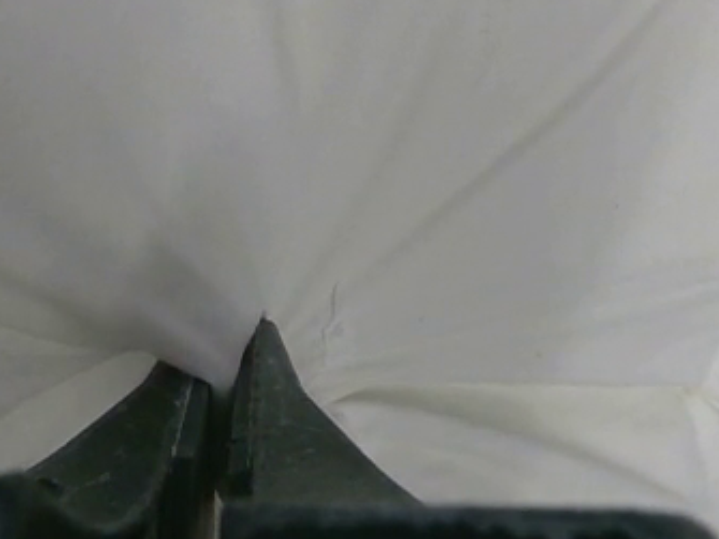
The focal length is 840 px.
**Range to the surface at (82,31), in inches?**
approximately 5.1 inches

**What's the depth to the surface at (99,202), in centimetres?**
approximately 13.2 centimetres

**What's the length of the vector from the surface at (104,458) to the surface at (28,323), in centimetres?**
approximately 5.5 centimetres

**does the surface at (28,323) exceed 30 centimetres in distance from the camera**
no

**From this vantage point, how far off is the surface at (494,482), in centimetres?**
approximately 19.0 centimetres

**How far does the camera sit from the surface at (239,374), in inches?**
approximately 4.4 inches

